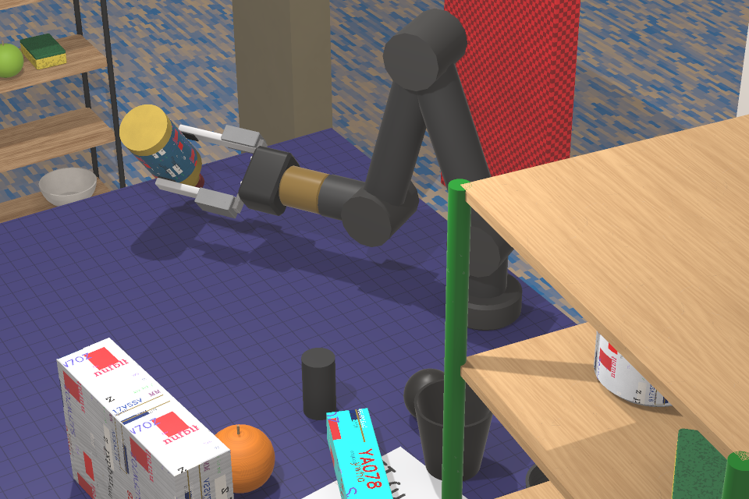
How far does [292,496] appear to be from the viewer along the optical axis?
5.163 feet

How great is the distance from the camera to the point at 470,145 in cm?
172.8

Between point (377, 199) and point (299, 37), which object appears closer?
point (377, 199)

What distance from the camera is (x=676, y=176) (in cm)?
114.5

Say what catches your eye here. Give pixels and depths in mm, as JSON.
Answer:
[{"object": "bottle", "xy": [161, 146], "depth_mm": 1888}, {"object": "box", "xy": [135, 433], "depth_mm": 1420}]

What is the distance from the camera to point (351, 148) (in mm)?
2181

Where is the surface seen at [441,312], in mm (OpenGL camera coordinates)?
(78, -74, -1844)

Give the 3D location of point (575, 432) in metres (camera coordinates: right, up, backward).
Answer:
(0.146, -0.133, -1.146)

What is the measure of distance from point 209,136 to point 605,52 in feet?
6.969

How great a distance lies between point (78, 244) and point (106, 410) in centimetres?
55.9

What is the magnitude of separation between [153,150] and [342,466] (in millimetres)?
524

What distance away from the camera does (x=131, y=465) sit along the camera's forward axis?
144.8 centimetres

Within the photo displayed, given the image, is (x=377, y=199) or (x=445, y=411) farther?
(x=377, y=199)

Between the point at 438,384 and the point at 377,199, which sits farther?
the point at 377,199

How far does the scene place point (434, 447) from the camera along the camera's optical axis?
1.564 m

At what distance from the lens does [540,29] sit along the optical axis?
2.868 meters

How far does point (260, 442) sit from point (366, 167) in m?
0.662

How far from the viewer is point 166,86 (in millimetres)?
3754
